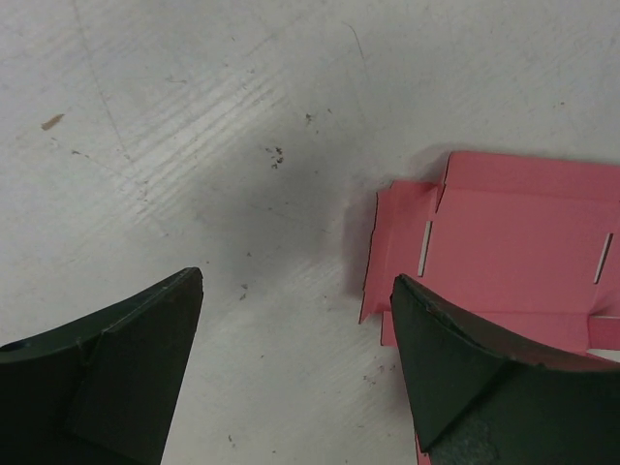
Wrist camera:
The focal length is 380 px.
In this image, the depth of the surface at x=134, y=146 is roughly 19.3 centimeters.
The distance from the surface at x=254, y=323 to the surface at x=134, y=146 is 11.7 centimeters.
From where the picture was taken, the surface at x=134, y=24 is about 17.9 centimeters away.
Between the surface at x=36, y=341 and the surface at x=136, y=132, the one lying at greater depth is the surface at x=136, y=132.
A string stretched from the surface at x=36, y=341 to the surface at x=281, y=148 would measure 14.8 centimeters.
